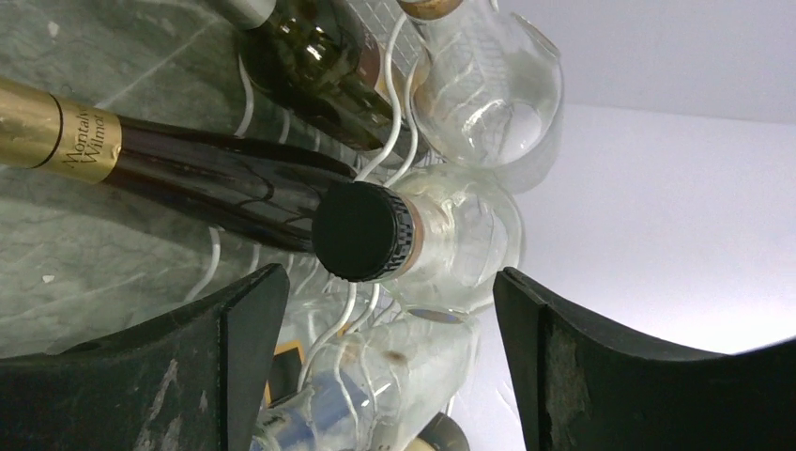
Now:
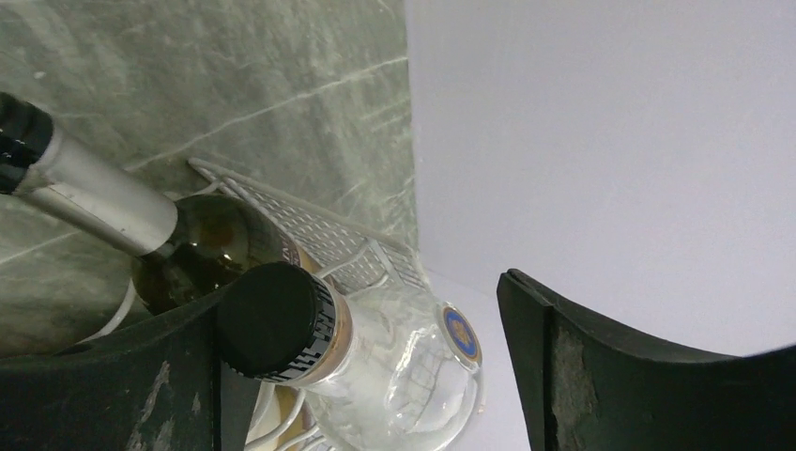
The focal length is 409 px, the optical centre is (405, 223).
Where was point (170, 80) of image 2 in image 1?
out of view
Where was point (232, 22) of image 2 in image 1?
out of view
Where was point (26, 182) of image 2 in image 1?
out of view
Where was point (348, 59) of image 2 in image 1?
out of view
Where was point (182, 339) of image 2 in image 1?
on the gripper
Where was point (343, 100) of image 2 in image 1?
out of view
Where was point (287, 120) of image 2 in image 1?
out of view
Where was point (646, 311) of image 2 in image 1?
[687, 59]
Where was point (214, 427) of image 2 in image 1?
on the gripper
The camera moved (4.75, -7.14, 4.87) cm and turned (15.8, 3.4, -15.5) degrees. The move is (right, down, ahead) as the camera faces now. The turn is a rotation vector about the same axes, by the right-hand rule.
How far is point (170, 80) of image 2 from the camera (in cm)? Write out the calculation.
Same point in image 1: out of view, so can't triangulate
Depth by eye ≈ 21.0 cm
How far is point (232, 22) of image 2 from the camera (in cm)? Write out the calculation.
Same point in image 1: out of view, so can't triangulate
Depth by eye ≈ 22.9 cm
